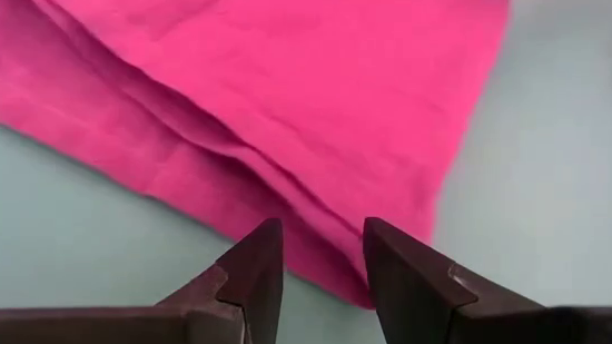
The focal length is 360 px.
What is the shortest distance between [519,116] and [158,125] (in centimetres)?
18.6

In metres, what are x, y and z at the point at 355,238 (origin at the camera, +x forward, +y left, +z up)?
(0.125, -0.017, -0.023)

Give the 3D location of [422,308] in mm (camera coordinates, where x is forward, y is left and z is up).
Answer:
(70, -22, -26)

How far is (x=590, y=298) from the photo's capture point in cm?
16.2

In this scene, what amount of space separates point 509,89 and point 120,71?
199mm

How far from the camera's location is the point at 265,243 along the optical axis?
0.086 meters

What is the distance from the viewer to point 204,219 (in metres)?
0.113

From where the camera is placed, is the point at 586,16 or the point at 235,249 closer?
the point at 235,249

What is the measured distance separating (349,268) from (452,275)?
5.7cm

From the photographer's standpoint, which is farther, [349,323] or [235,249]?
[349,323]

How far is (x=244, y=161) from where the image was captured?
4.68 inches

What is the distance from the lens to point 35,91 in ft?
0.361

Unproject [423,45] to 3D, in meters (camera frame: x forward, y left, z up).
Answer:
(0.184, -0.059, 0.064)

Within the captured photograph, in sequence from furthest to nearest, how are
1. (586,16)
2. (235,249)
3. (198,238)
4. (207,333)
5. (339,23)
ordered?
(586,16) → (339,23) → (198,238) → (235,249) → (207,333)

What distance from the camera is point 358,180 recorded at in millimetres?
136

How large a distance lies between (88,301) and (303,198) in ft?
0.231

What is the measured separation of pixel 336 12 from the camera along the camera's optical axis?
0.551 ft

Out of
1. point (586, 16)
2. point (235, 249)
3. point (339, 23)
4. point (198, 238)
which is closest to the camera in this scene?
point (235, 249)

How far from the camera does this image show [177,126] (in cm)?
11.8

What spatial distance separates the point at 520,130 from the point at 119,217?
0.641ft

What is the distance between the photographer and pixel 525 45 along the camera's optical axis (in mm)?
235

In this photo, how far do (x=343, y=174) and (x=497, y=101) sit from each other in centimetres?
11.8

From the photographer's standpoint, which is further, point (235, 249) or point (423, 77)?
point (423, 77)
